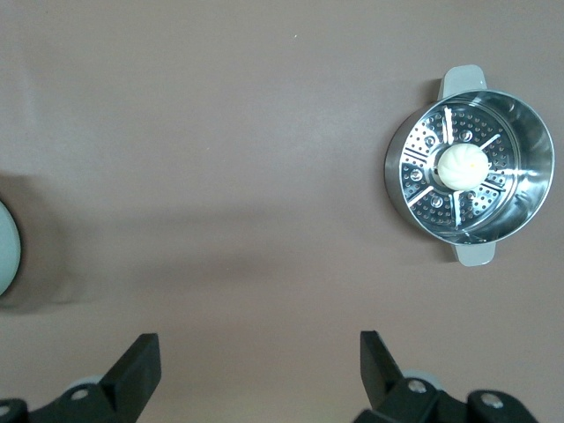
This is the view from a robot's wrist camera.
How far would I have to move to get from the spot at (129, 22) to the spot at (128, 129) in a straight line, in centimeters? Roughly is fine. 17 cm
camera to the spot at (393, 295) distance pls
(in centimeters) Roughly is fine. 62 cm
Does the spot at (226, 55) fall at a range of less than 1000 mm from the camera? yes
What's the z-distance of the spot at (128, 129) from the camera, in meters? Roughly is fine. 0.58 m
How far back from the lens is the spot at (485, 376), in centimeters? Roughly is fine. 64 cm
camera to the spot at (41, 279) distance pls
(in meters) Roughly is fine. 0.62 m
